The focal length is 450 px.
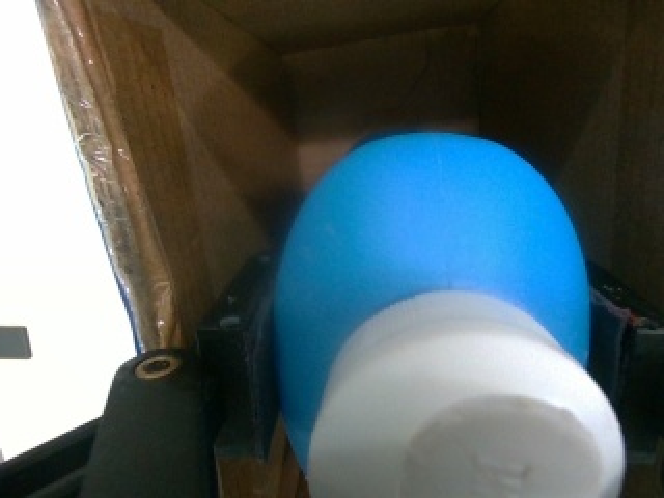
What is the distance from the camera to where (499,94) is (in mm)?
175

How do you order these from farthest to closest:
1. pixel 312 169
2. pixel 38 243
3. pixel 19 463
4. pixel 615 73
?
pixel 38 243 > pixel 312 169 > pixel 615 73 > pixel 19 463

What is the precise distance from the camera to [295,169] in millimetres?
211

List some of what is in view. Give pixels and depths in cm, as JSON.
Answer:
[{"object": "white cylindrical cap", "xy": [463, 372], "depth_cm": 5.1}]

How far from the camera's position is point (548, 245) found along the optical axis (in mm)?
74

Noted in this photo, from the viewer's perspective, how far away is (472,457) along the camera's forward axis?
5.0 centimetres

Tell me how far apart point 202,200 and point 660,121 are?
0.304ft

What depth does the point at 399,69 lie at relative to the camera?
0.678 ft

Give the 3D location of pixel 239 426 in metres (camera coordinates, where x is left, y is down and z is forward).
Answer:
(0.015, 0.029, 0.076)

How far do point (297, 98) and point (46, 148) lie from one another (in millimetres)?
139

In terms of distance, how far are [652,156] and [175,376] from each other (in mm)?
91

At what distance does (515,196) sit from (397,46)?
15.4 centimetres

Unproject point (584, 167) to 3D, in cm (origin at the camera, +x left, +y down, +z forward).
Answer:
(-6.3, -2.1, 10.8)

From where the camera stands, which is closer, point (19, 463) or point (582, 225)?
point (19, 463)

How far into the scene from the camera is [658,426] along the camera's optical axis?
6.9 cm

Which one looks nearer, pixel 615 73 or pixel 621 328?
pixel 621 328

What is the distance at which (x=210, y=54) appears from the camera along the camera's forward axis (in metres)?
0.117

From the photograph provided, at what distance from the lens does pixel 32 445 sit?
30.7 cm
